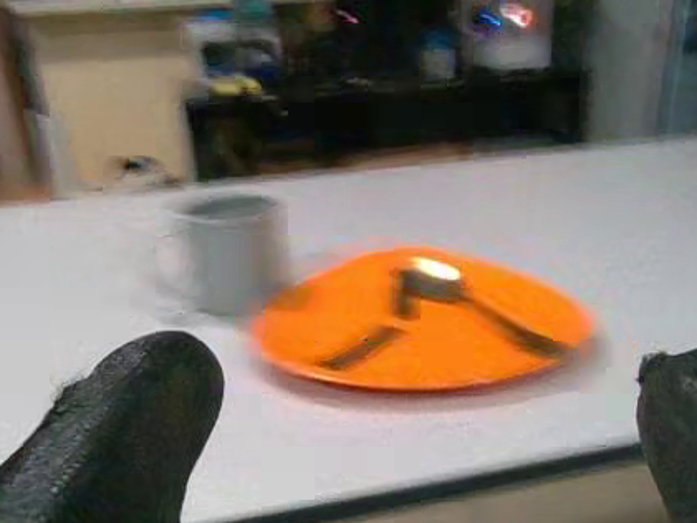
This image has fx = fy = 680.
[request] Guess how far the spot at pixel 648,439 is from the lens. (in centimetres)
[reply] 8.9 centimetres.
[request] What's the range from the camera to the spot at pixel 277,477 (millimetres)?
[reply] Its depth is about 323 millimetres.
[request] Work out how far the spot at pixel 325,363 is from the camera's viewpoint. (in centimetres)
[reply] About 41.2 centimetres from the camera.
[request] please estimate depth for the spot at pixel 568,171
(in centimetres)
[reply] I'd estimate 87.5 centimetres.
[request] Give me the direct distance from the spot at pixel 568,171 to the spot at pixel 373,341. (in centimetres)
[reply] Around 53.7 centimetres.
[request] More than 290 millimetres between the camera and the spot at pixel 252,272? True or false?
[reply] true
